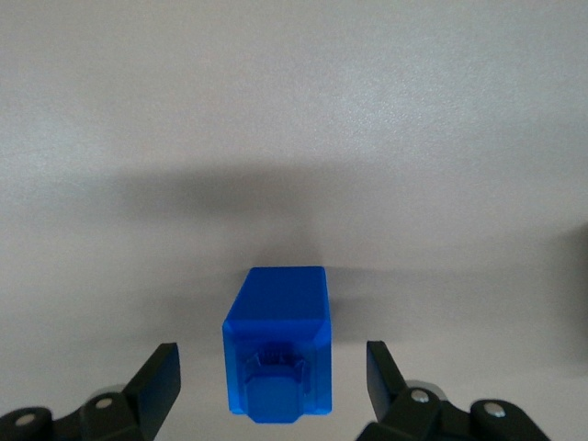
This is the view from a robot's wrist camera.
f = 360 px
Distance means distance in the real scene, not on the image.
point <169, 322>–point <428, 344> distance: 0.16 m
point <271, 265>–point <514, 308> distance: 0.15 m
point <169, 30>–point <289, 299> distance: 0.15 m
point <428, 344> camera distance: 0.22 m
